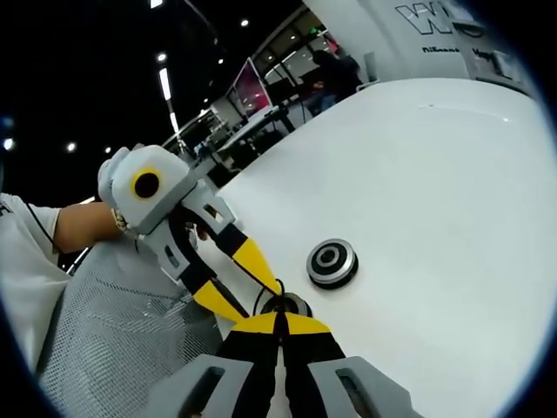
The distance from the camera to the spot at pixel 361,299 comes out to 0.122 metres.
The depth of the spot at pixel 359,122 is 0.383 metres.
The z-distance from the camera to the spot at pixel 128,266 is 0.197 metres.
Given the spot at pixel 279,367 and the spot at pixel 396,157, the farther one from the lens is the spot at pixel 396,157.
